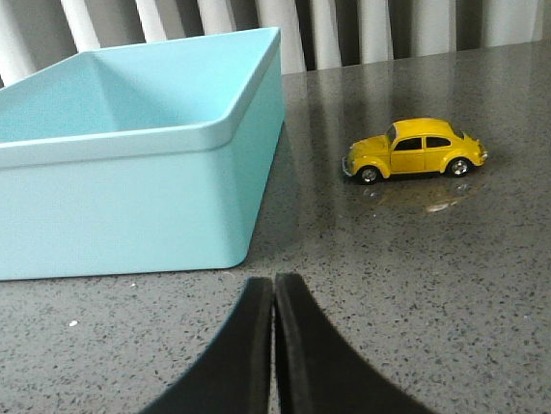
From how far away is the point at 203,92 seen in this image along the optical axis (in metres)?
0.562

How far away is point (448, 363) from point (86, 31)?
27.88 inches

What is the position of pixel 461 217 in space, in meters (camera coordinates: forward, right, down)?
(0.337, 0.133, 0.007)

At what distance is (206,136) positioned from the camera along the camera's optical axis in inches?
10.42

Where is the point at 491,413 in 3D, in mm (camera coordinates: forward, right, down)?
(206, 92, 88)

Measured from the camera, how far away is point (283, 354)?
89 mm

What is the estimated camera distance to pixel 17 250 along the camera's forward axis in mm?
326

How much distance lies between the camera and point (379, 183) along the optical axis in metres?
0.400

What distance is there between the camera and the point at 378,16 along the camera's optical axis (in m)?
0.700

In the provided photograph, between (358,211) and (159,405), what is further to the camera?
(358,211)

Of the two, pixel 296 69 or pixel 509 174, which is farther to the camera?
pixel 296 69

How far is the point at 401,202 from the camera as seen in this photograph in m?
0.369

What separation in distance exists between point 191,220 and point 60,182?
0.081 metres

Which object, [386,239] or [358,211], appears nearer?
[386,239]

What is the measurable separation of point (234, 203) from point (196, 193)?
27mm

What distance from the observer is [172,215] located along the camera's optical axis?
29.9 centimetres

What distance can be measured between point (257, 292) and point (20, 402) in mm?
220
